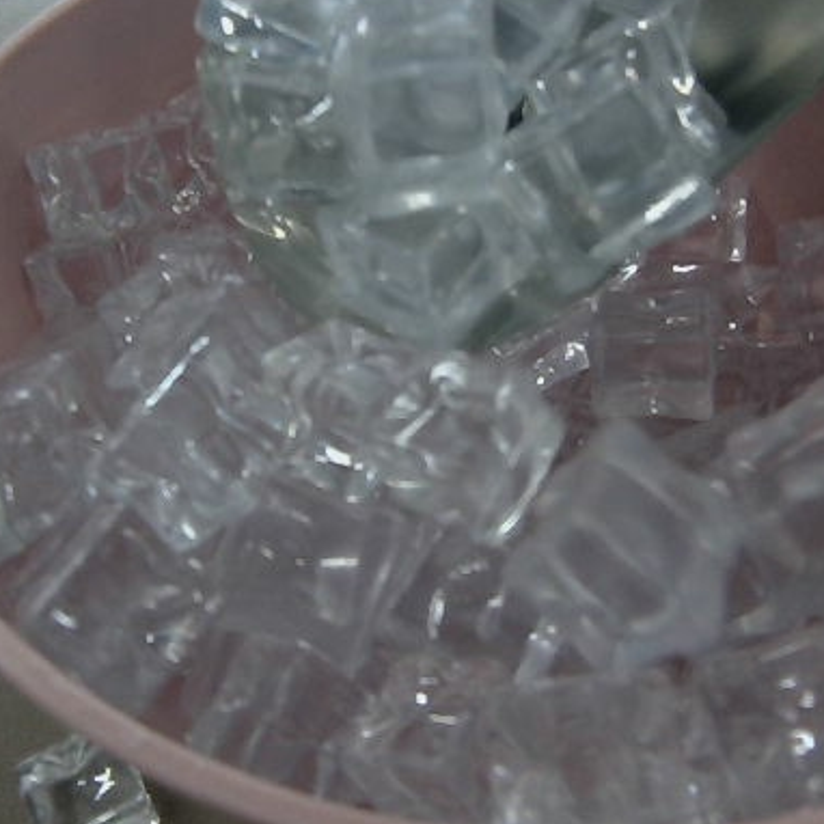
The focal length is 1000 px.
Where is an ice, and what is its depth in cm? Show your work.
Location: (622, 564)
Endpoints: (542, 494), (721, 621)
Size in pixels = sqrt((721 - 542)**2 + (621 - 494)**2) = 219 px
Real size ~ 2.9 cm
Distance from the camera = focal length * real size / size in pixels = 1000 * 2.9 / 219 = 13.2 cm
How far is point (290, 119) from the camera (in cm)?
17.5
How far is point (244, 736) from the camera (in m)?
0.13
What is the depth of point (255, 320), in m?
0.17
